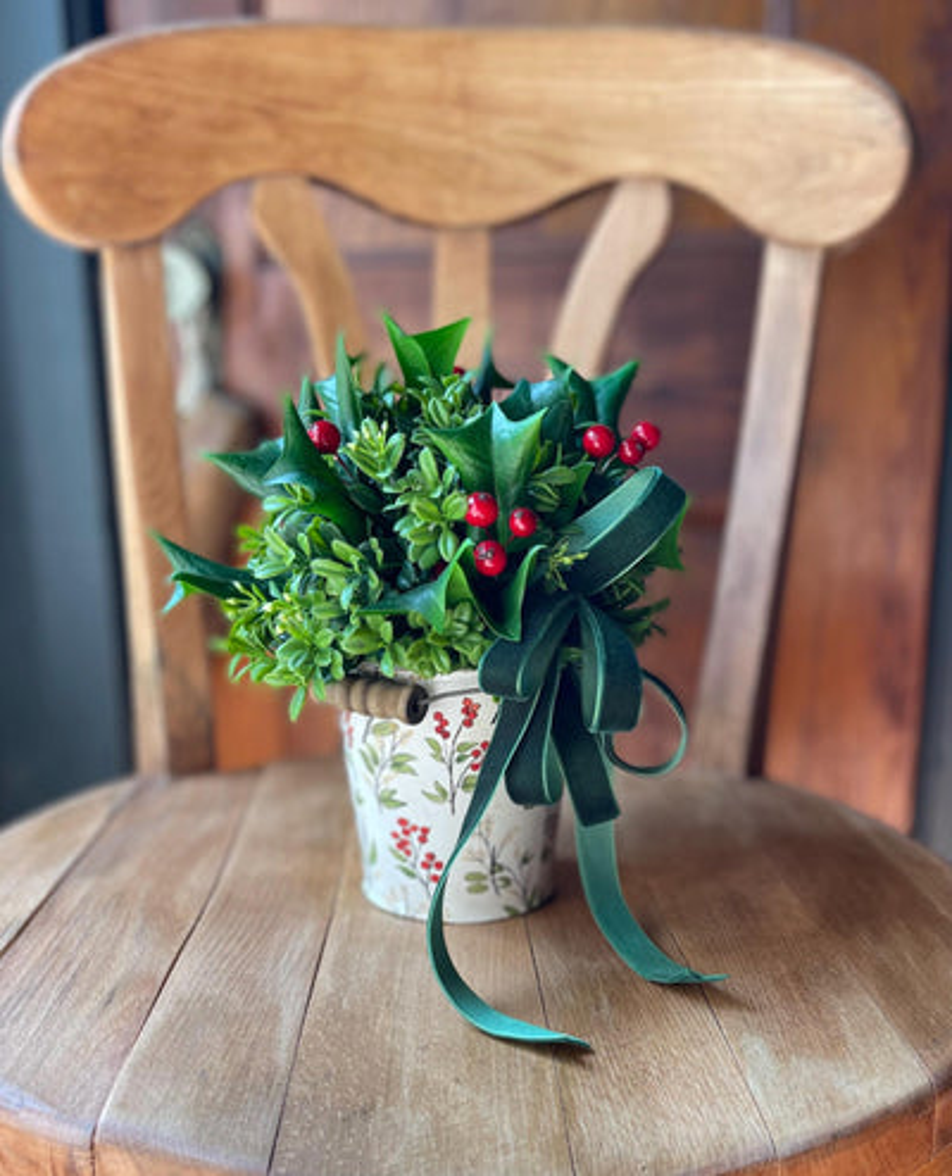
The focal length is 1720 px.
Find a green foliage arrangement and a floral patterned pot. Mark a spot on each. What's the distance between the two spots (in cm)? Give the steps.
Green foliage arrangement: at (427, 517), depth ~ 66.6 cm
Floral patterned pot: at (434, 812), depth ~ 73.2 cm
Gap across the image ~ 12.3 cm
Depth gap = 73.2 - 66.6 = 6.6 cm
Total distance = sqrt(gap across the image**2 + depth gap**2) = sqrt(12.3**2 + 6.6**2) = 14.0 cm
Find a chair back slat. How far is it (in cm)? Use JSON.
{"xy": [755, 508], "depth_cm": 94.1}
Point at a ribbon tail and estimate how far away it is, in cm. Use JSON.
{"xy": [434, 922], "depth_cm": 67.8}
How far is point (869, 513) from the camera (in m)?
1.161
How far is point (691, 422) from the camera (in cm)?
115.8
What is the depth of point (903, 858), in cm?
80.7
